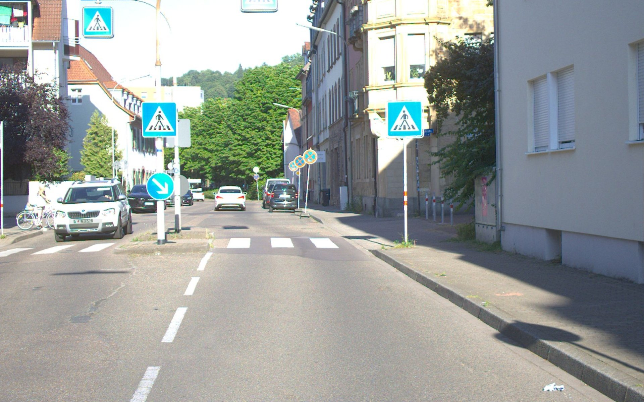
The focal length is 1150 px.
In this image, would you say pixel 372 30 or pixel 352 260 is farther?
pixel 372 30

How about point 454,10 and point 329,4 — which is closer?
point 454,10

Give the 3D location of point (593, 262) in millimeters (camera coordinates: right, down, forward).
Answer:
(4069, 968, 17068)

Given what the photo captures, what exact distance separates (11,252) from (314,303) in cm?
1390

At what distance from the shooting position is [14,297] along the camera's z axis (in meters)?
15.4

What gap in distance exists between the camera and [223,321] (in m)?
12.7

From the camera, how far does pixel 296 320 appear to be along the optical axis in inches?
497

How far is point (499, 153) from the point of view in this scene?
83.0 feet

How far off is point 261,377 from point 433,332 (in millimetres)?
3266

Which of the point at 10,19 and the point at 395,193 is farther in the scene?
the point at 10,19

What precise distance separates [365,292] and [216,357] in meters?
5.99

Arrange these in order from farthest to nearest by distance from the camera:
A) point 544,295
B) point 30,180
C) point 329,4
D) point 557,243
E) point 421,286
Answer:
1. point 329,4
2. point 30,180
3. point 557,243
4. point 421,286
5. point 544,295

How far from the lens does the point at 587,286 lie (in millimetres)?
15255

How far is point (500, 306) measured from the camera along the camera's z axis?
510 inches

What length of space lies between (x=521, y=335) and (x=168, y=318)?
13.2 feet

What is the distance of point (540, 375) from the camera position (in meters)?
9.08

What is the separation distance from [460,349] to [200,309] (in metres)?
4.12

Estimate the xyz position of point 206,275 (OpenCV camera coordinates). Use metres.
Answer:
(-1.83, 1.26, 18.54)

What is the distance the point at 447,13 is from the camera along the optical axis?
138 ft

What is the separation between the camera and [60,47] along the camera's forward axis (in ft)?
212

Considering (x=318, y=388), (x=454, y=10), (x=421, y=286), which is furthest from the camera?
(x=454, y=10)

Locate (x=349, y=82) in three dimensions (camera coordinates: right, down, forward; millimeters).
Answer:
(1609, -6142, 62014)

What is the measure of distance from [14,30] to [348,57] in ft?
60.6
